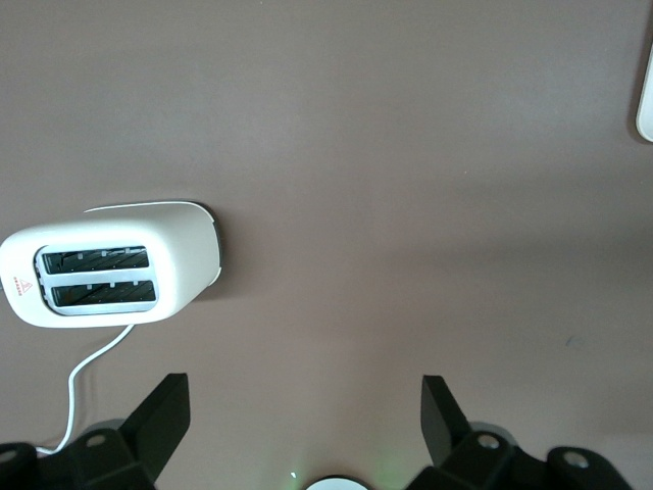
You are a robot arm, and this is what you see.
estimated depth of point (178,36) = 21.3 in
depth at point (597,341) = 24.4 in
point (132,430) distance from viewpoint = 4.5 in
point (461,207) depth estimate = 22.8 in
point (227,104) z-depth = 22.1 in
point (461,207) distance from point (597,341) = 12.2 in
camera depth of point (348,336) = 25.1 in
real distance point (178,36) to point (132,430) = 22.5 in
